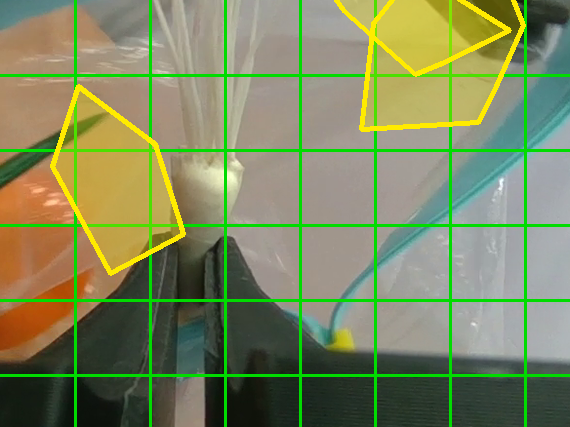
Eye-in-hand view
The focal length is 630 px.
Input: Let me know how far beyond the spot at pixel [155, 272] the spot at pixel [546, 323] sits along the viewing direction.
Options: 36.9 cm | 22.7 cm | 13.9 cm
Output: 22.7 cm
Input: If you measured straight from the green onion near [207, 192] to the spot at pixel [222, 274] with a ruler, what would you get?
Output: 1.8 cm
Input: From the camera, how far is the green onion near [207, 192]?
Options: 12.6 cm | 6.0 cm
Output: 12.6 cm
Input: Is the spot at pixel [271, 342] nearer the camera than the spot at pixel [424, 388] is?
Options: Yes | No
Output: No
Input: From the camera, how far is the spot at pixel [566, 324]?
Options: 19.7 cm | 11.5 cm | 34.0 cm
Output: 34.0 cm
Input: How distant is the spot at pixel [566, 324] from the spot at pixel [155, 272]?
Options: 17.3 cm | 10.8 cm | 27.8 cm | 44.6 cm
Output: 27.8 cm
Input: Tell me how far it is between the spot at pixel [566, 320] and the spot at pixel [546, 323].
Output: 0.9 cm
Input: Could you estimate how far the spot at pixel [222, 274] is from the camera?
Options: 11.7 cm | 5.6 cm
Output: 11.7 cm
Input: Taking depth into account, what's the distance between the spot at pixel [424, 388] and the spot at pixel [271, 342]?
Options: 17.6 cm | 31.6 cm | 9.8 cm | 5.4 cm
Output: 5.4 cm
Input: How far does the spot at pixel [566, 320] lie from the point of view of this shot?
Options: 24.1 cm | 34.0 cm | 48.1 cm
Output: 34.0 cm
